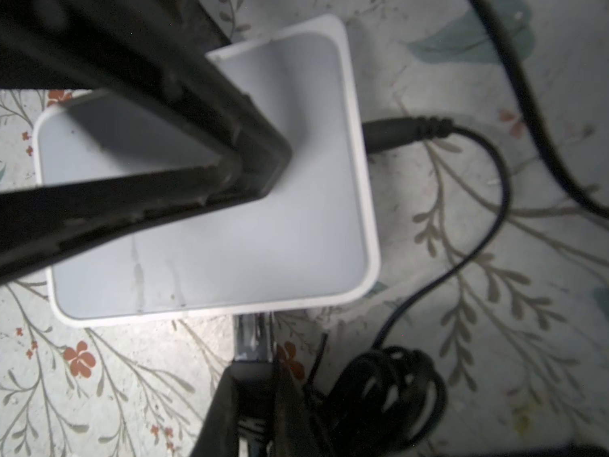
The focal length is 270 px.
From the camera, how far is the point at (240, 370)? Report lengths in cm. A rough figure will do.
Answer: Looks like 8 centimeters.
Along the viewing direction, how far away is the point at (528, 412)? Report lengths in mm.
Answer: About 93 millimeters.
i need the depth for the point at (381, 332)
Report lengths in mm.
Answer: 95 millimeters, roughly.
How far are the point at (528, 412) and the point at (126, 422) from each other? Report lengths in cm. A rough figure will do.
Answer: roughly 14 centimeters
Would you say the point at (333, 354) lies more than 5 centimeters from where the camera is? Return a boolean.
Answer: true
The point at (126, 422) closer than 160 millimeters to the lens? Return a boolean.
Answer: true
